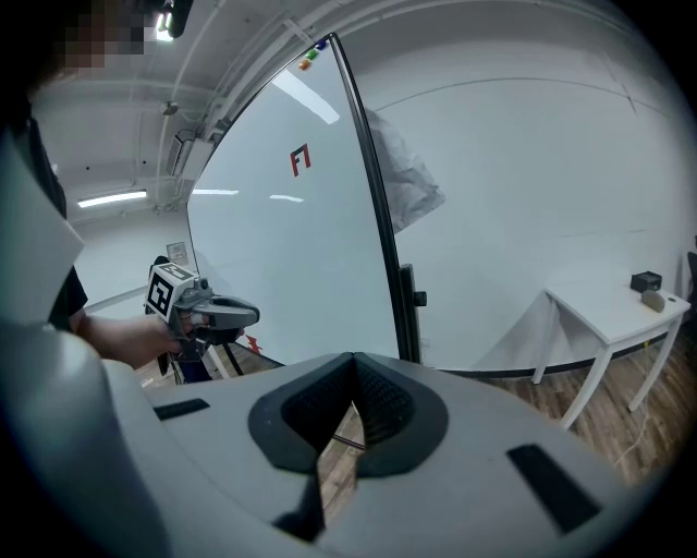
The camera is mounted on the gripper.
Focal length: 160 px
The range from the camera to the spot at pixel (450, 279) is 92 cm.
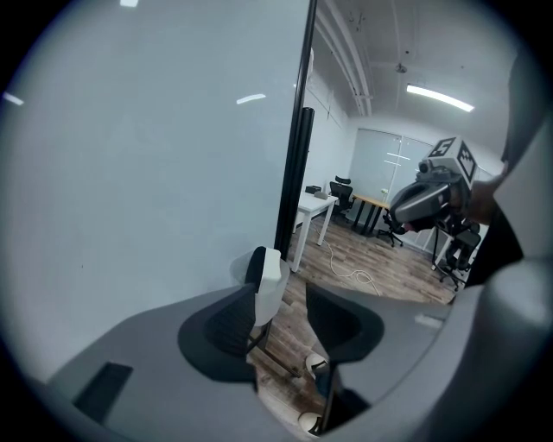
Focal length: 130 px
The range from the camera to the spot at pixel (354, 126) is 247 cm.
